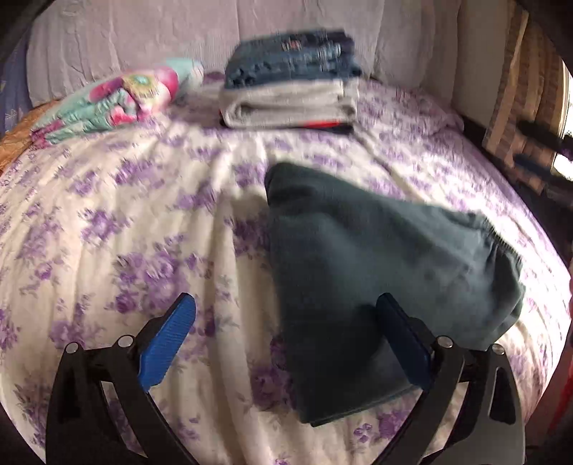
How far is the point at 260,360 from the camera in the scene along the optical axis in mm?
104

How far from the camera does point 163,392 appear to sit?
3.10 inches

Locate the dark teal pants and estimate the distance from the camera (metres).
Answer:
(379, 271), 0.128 metres

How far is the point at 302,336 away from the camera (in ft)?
0.329

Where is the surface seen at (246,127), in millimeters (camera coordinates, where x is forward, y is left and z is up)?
(335, 64, 181)

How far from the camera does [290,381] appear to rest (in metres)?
0.097

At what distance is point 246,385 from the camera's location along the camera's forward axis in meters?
0.090

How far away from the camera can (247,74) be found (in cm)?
28.4

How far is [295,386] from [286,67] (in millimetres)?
396

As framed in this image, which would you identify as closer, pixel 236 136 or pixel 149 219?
pixel 149 219

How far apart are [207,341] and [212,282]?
4.0cm

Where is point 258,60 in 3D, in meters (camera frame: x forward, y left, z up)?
(0.271, 0.042, 0.279)

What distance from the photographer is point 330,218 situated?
0.146 metres

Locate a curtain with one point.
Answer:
(523, 93)

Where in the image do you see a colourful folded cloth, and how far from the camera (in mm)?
(118,100), 273 mm

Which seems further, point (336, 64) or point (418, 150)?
point (418, 150)

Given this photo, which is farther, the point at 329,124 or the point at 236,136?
the point at 329,124

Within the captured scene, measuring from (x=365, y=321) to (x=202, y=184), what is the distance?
0.627 feet

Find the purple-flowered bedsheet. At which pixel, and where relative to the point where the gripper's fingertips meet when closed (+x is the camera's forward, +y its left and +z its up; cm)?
(136,229), offset (2.5, 12.5, 4.0)

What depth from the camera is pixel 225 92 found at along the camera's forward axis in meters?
0.306

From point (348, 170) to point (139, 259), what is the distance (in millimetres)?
248
